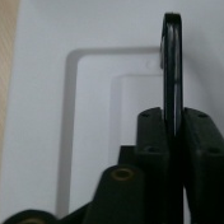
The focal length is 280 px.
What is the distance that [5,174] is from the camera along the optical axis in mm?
153

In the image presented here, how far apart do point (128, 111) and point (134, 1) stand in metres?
0.062

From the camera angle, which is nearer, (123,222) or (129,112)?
(123,222)

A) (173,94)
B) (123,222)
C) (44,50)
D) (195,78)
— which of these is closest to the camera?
(123,222)

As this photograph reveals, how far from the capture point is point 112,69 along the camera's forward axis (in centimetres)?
15.3

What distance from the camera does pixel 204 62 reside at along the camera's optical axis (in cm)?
14.4

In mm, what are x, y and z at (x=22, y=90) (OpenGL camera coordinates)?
(-49, 12, -159)

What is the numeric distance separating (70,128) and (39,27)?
0.199ft

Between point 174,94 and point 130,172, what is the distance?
0.036 meters

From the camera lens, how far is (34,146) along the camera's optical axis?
15.3 cm

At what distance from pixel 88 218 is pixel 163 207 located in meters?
0.026

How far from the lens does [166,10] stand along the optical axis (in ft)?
0.490

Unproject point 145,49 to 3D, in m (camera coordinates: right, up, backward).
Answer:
(0.019, 0.034, -0.149)

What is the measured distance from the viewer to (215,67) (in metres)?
0.142

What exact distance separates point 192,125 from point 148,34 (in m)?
0.077

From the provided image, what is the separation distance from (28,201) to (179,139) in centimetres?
9.5

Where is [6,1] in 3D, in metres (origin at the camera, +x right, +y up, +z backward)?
(-0.073, 0.077, -0.202)

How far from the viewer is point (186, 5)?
14.8cm

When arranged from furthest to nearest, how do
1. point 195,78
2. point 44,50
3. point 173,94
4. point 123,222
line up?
point 44,50 → point 195,78 → point 173,94 → point 123,222

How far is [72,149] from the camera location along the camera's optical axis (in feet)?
0.493

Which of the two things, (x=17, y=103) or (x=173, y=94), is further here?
(x=17, y=103)

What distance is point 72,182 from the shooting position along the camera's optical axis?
14.8 centimetres
